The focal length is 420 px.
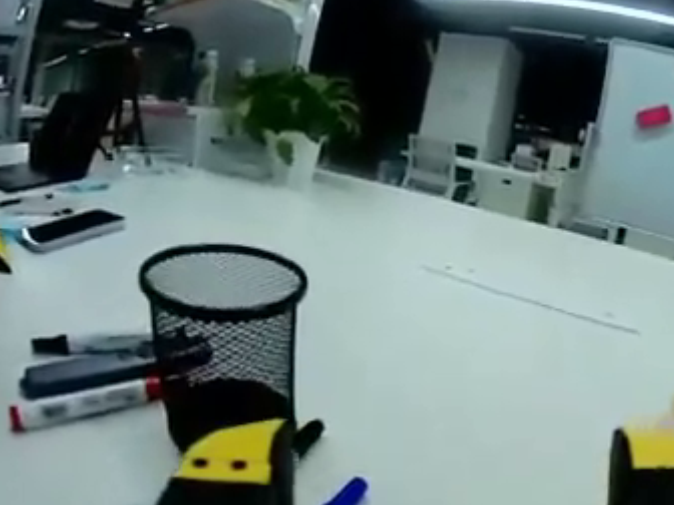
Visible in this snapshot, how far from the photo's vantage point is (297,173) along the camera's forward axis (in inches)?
42.11

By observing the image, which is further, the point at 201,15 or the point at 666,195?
the point at 201,15

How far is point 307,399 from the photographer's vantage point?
272mm

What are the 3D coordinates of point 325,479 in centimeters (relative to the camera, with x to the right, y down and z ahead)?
(-1.3, 12.0, 20.3)

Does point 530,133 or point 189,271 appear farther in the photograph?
point 530,133

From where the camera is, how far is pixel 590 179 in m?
1.095

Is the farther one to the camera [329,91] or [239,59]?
[239,59]

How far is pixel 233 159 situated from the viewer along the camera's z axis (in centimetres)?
119.7

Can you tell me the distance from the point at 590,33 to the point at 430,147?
2992 mm

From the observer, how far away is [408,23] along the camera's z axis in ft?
16.409

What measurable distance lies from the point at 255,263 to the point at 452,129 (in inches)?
235.11

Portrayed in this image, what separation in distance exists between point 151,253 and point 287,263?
0.329 metres

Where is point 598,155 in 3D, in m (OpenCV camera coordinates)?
(0.772, -0.294, 1.066)

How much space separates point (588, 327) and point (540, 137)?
18.859 ft

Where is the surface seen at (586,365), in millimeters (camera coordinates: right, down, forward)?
(223, 110, 330)

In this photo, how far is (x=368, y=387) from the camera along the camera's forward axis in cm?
29.2

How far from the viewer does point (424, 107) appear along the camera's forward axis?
5.882 metres

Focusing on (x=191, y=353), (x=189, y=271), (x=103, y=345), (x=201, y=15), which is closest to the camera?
(x=191, y=353)

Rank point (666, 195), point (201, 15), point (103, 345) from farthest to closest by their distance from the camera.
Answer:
point (201, 15) → point (666, 195) → point (103, 345)

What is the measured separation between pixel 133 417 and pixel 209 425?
70 millimetres

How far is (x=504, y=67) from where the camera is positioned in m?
5.100

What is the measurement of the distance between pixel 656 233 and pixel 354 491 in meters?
1.221

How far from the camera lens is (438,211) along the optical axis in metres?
0.994
